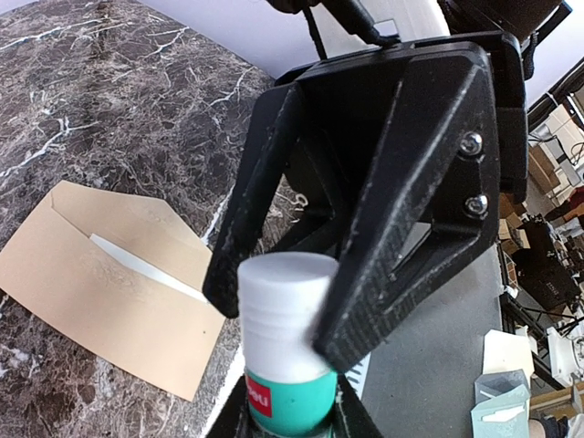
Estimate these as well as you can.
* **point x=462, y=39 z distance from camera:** 81 millimeters
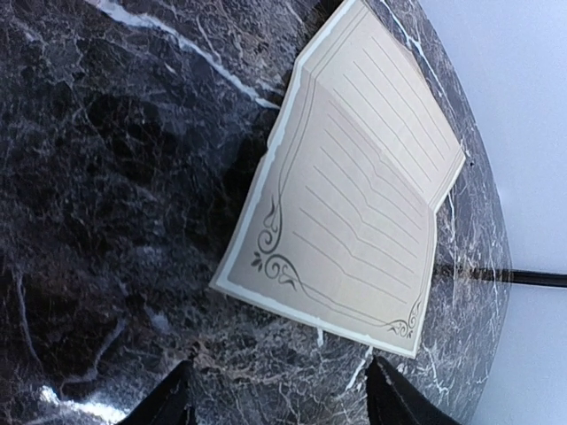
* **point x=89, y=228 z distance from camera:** 96 millimeters
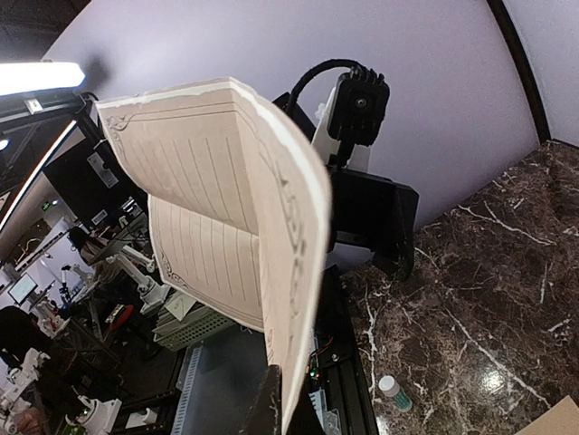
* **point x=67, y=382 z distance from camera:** 710 millimeters
